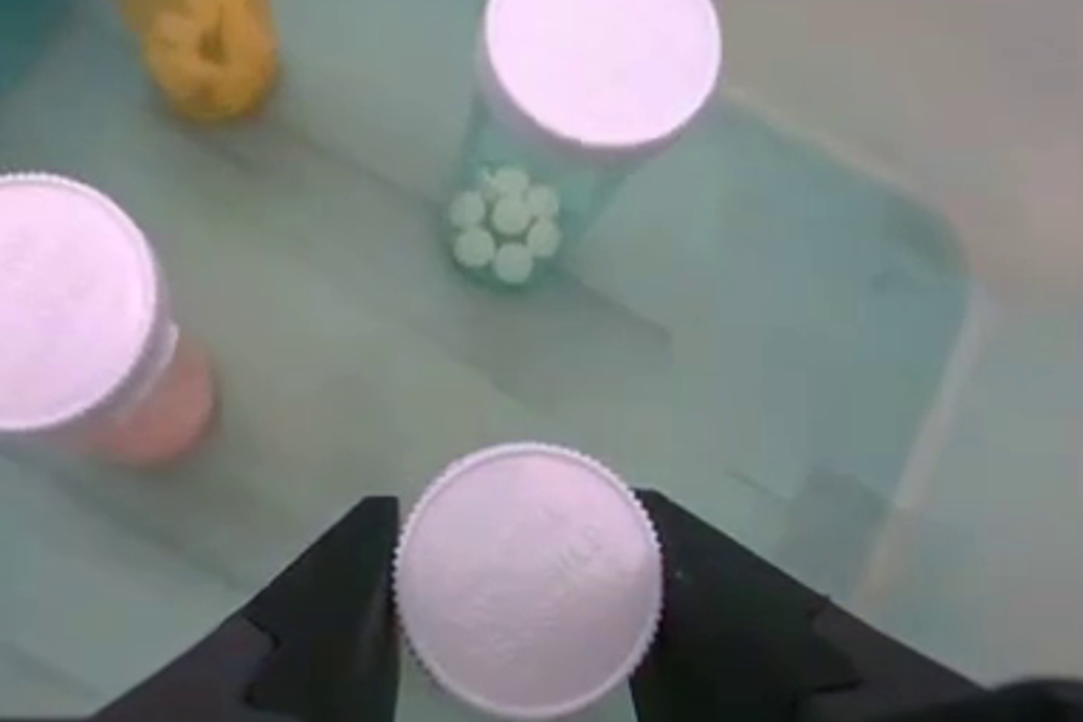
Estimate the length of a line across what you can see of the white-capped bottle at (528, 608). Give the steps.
Actual span ≈ 2.6 cm
Edges: (528, 444), (528, 720)
Apparent span = 720 - 444 = 276 px
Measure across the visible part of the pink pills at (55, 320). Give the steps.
Actual span ≈ 2.6 cm
Edges: (29, 433), (86, 188)
Apparent span = √((86 - 29)² + (433 - 188)²) = 252 px
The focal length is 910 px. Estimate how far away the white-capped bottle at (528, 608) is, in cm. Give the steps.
Depth = focal length × actual span / apparent span = 910 × 2.6 / 276 = 8.6 cm
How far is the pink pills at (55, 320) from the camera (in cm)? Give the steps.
Depth = focal length × actual span / apparent span = 910 × 2.6 / 252 = 9.4 cm
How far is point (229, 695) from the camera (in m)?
0.061
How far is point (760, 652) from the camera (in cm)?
6.8
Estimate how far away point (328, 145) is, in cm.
16.5
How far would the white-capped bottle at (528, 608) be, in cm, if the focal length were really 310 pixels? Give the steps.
Depth = focal length × actual span / apparent span = 310 × 2.6 / 276 = 2.9 cm
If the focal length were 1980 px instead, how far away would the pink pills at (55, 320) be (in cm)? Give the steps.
Depth = focal length × actual span / apparent span = 1980 × 2.6 / 252 = 20.4 cm
